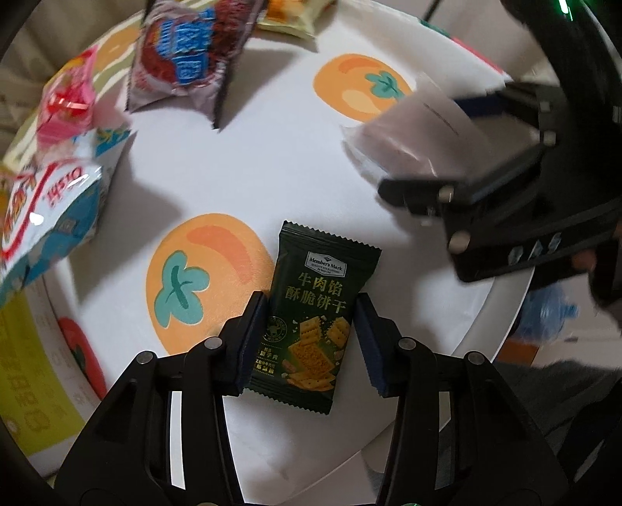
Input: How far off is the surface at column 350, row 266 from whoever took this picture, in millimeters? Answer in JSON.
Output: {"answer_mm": 119}
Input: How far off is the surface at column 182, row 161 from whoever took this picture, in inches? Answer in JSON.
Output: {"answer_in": 5.6}
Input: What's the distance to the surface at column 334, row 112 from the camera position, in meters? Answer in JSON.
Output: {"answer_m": 0.153}
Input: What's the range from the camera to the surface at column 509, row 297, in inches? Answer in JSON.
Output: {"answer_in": 4.4}
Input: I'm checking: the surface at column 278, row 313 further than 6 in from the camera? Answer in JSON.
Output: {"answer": false}
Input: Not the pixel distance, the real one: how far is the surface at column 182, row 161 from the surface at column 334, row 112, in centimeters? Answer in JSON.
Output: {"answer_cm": 11.3}
